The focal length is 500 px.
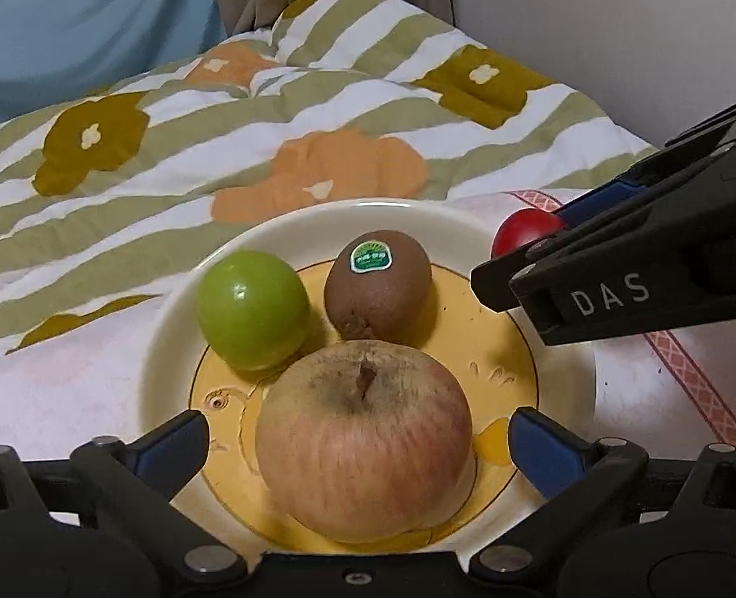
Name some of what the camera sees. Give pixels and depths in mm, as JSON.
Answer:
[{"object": "brown kiwi", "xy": [378, 283], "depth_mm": 217}, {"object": "green round fruit", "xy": [254, 310], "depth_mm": 210}, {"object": "wrinkled pinkish apple", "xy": [364, 440], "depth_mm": 139}, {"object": "cream plate", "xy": [167, 333], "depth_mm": 227}]

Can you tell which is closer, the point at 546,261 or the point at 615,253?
the point at 615,253

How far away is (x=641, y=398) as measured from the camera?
209 millimetres

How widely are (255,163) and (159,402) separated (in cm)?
53.6

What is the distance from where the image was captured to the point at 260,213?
61.2 cm

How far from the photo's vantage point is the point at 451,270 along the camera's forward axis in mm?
262

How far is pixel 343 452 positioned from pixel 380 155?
55.8 centimetres

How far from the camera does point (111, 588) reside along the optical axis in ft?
0.162

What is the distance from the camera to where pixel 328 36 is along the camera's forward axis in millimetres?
922

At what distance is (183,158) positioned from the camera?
68.7 cm

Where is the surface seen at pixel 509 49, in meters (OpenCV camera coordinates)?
(0.358, -0.627, 1.110)

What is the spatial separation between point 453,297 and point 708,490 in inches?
7.22

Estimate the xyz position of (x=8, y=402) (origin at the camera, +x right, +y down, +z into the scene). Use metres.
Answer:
(-0.218, 0.062, 0.241)

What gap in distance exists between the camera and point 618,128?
0.600m

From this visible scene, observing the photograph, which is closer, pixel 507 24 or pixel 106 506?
pixel 106 506

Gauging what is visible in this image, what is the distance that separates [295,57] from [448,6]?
544 millimetres

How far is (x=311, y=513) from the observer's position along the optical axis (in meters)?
0.142

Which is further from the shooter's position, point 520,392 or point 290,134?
point 290,134
